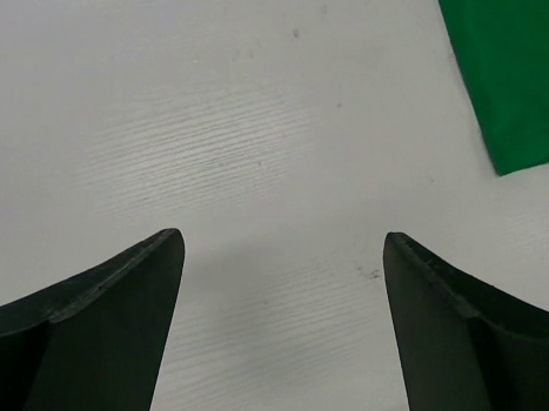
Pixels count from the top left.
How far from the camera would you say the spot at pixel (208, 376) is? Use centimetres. Around 33.2 cm.
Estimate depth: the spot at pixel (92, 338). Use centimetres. Around 9.1 cm.
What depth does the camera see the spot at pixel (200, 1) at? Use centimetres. Around 33.1 cm.
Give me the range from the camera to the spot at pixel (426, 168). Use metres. Around 0.350 m.
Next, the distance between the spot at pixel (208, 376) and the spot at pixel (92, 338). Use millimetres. Around 260 mm.
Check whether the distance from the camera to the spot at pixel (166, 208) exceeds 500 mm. No.
